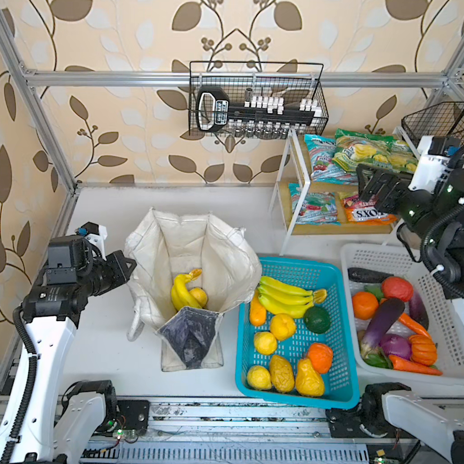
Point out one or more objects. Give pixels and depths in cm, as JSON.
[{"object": "green pepper", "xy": [378, 359], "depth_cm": 77.7}, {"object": "black keyboard toy in basket", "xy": [260, 114], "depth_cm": 84.2}, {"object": "yellow pear", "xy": [310, 382], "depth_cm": 74.7}, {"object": "yellow orange fruit", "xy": [283, 325], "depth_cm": 84.1}, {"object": "teal plastic fruit basket", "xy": [294, 343], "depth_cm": 86.9}, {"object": "red tomato", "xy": [394, 287], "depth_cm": 89.6}]
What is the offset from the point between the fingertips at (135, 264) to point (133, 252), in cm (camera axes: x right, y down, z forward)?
-0.7, -2.7, 1.2
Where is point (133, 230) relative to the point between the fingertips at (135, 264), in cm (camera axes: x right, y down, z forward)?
-0.4, -7.9, 0.0
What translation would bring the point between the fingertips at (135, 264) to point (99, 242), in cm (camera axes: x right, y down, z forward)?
-5.8, -5.7, -7.4
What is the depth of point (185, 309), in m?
0.655
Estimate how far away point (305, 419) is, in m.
0.766
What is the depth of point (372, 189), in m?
0.568
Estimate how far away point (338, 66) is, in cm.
92.0
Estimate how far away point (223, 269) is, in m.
0.886
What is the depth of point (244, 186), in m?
1.260
